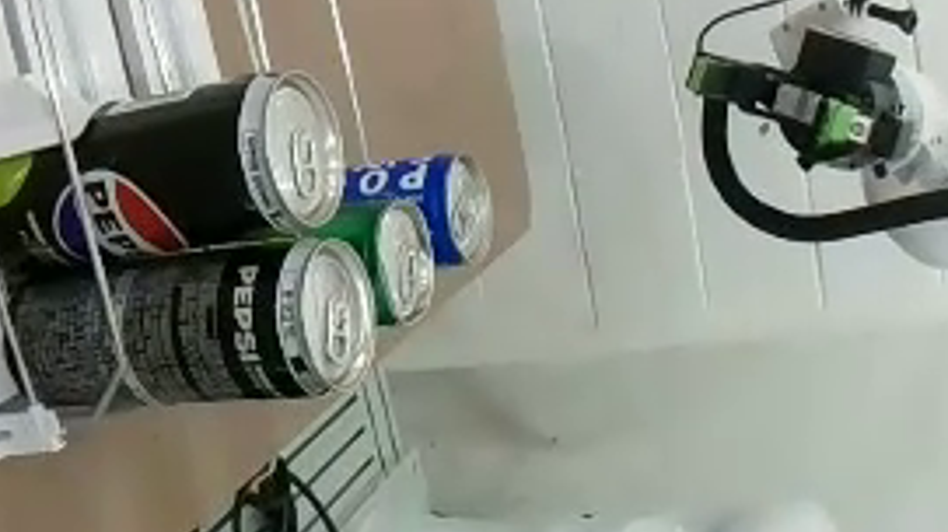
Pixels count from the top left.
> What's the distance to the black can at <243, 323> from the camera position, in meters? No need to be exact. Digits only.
0.42
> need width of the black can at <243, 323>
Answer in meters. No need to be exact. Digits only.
0.05
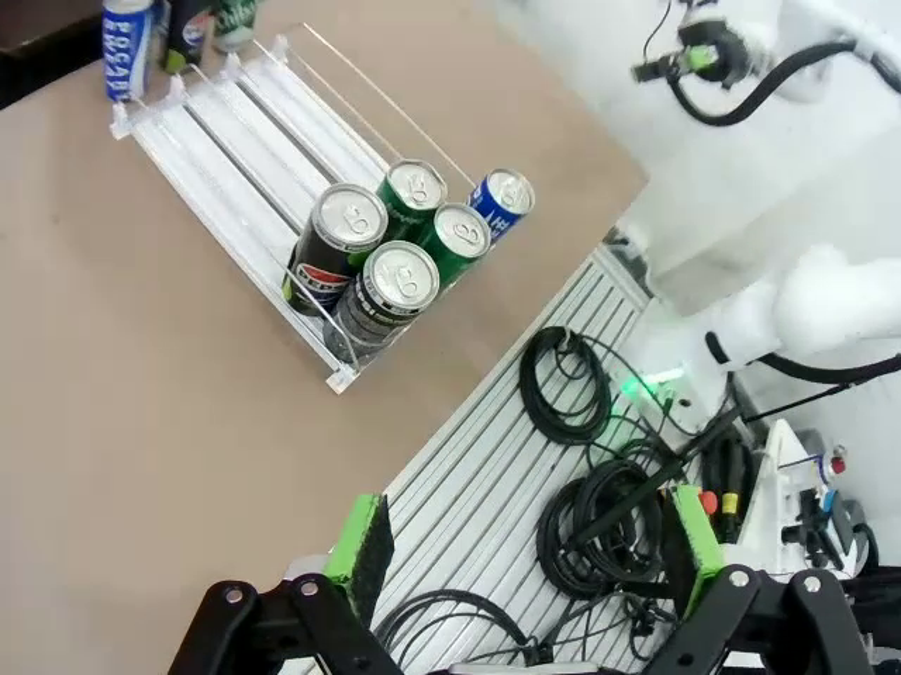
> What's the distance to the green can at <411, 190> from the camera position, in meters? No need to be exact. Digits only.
0.39
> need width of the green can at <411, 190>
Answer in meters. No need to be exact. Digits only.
0.05
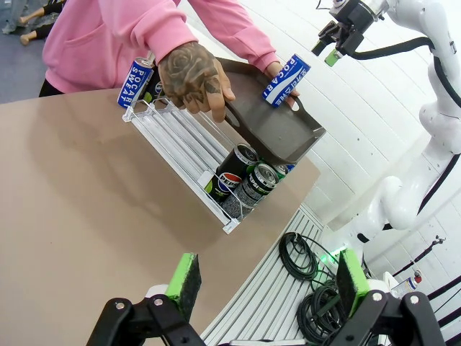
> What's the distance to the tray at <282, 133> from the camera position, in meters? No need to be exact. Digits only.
0.54
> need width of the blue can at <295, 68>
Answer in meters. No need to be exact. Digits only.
0.05
